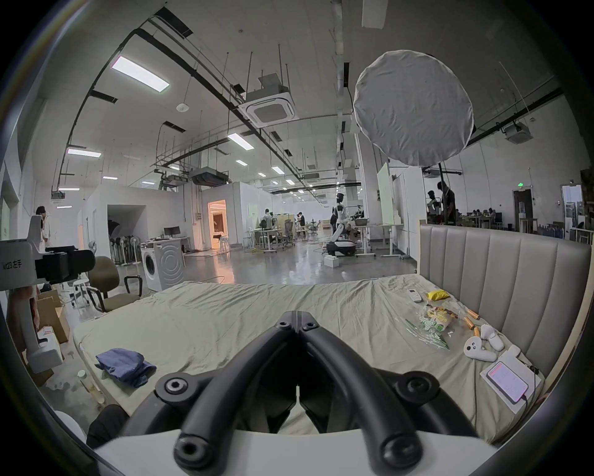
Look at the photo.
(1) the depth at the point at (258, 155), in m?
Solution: 7.415 metres
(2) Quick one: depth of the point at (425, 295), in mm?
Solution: 714 millimetres
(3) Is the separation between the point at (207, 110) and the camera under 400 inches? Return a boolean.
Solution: True
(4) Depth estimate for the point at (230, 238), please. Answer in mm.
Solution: 7409 millimetres
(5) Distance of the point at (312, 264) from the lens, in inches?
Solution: 149.3 inches
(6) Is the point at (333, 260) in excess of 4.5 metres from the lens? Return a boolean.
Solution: False
